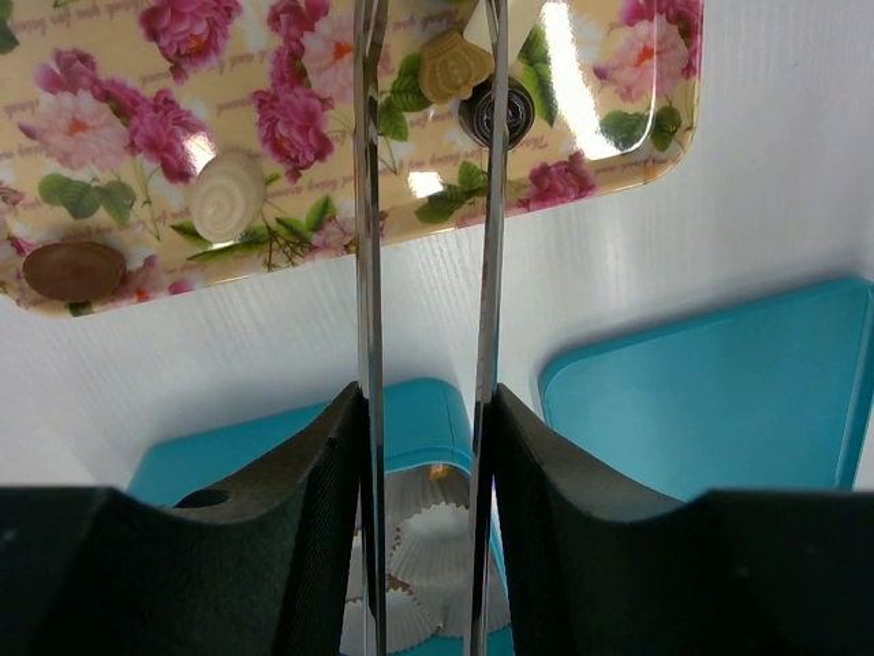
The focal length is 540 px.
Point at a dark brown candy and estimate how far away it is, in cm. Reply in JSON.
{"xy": [71, 272], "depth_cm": 21.5}
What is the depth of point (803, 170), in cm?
24.3
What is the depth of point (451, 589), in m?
0.347
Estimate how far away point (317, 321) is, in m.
0.260
